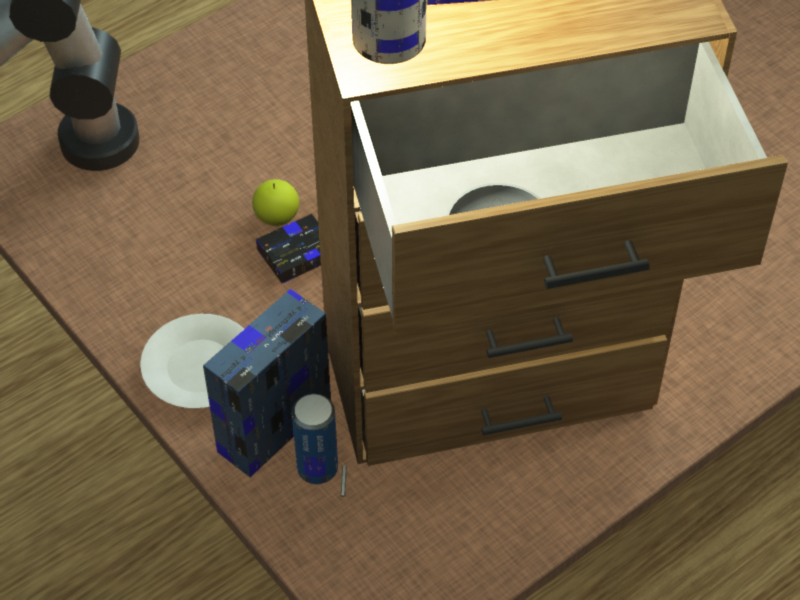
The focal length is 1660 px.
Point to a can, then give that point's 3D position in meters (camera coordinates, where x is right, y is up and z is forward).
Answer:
(315, 438), at (-0.103, -0.169, 2.023)

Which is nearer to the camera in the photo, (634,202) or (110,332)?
(634,202)

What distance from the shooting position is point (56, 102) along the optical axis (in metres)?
2.339

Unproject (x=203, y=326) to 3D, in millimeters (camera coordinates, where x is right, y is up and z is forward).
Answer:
(-267, -36, 2251)

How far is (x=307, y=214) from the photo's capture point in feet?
7.841

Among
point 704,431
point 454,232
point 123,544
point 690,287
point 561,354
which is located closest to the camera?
point 454,232

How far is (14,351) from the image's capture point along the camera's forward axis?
3098 millimetres

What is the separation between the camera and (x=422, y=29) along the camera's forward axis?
161.9 cm

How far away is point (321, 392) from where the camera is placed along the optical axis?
2.149 metres

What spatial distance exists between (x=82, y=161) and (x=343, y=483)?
0.667 m

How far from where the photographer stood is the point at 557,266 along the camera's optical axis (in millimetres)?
1609

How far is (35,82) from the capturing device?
3.533m

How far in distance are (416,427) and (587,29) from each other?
61.7 cm

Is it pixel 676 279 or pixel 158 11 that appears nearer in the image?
pixel 676 279

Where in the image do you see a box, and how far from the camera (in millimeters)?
[292,248], 2318 millimeters

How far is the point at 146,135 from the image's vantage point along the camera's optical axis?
248.6cm

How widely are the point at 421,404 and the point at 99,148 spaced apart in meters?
0.700

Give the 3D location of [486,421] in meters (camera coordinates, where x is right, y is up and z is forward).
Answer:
(0.108, -0.151, 2.063)

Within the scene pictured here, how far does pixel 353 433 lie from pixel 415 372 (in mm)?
174
